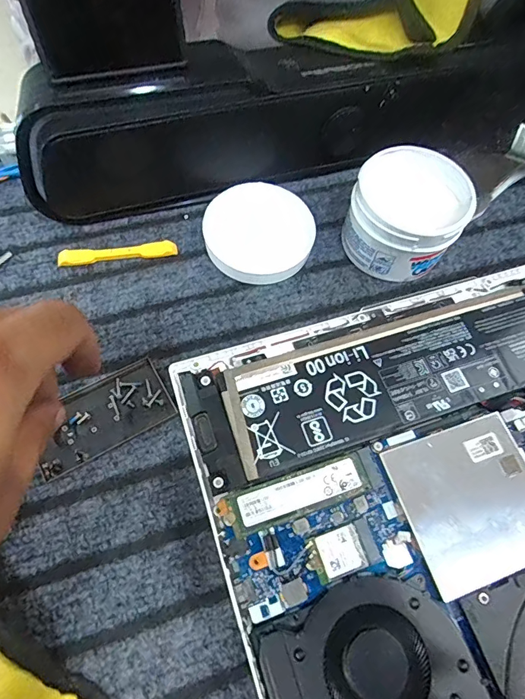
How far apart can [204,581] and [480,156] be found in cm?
34.2

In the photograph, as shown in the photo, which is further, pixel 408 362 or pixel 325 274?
pixel 325 274

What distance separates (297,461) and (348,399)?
0.047 metres

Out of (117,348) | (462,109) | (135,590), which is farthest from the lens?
(462,109)

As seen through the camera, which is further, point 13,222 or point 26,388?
point 13,222

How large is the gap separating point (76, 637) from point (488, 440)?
23.9 cm

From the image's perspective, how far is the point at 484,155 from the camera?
324 millimetres

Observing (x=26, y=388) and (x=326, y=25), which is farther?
(x=326, y=25)

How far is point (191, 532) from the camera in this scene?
0.236 metres

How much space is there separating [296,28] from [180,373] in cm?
27.0

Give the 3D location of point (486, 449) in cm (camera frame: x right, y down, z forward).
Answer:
(12.5, 5.6, 24.2)

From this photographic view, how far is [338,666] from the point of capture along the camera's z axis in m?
0.197

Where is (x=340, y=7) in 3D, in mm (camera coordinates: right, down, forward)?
(55, -242, 305)

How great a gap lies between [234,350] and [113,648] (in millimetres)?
166

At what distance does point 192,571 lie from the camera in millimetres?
228

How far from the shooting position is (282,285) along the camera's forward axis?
30.5cm

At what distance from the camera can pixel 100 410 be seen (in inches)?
10.11

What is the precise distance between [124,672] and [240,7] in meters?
0.641

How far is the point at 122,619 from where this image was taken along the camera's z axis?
8.54 inches

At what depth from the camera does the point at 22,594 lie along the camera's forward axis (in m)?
0.218

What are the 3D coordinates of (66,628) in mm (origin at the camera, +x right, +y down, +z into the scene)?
(-97, 138, 214)

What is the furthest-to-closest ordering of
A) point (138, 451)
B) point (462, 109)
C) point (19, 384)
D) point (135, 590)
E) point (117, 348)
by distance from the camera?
point (462, 109), point (117, 348), point (138, 451), point (135, 590), point (19, 384)

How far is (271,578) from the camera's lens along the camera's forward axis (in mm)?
214
